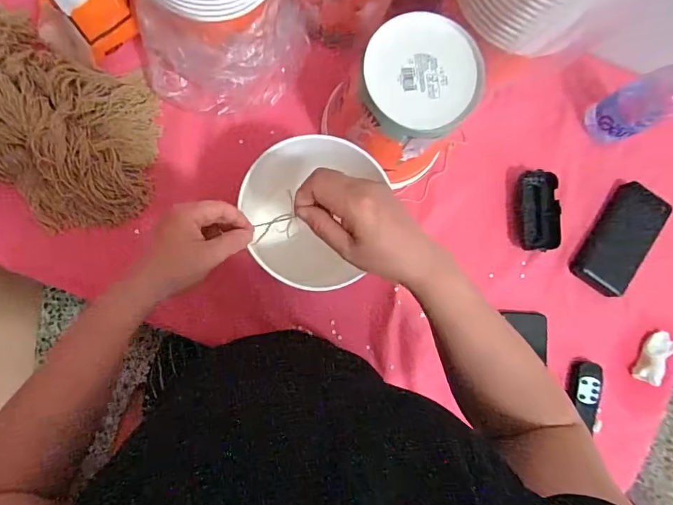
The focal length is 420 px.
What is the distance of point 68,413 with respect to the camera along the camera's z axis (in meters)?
0.301

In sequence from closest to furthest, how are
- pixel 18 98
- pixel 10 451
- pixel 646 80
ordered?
pixel 10 451, pixel 18 98, pixel 646 80

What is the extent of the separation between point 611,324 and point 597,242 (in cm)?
11.8

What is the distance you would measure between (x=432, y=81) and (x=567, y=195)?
29.3 cm

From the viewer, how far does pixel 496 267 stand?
62.0 cm

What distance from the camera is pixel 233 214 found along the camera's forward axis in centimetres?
39.0

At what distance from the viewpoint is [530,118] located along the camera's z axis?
63.1cm

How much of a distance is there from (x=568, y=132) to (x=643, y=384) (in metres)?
0.364

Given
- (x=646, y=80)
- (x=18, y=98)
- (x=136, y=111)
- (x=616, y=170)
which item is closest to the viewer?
(x=18, y=98)

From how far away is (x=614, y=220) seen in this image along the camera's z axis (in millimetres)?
640

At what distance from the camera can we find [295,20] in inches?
21.62

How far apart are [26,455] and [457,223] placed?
21.67 inches

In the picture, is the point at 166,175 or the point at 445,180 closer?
the point at 166,175

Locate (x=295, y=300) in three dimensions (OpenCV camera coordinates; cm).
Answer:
(-5.8, 6.6, 55.5)

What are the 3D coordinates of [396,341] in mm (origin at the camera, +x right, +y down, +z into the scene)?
(77, 122, 576)

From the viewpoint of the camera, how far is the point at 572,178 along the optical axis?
653 millimetres

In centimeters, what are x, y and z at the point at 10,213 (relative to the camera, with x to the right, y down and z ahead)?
(-41.6, -5.0, 48.4)

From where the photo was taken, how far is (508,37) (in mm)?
479

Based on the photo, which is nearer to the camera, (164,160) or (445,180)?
(164,160)

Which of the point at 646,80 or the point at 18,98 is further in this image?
the point at 646,80

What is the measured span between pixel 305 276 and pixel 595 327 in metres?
0.418

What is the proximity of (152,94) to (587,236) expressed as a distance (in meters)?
0.627

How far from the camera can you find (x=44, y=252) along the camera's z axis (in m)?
0.505
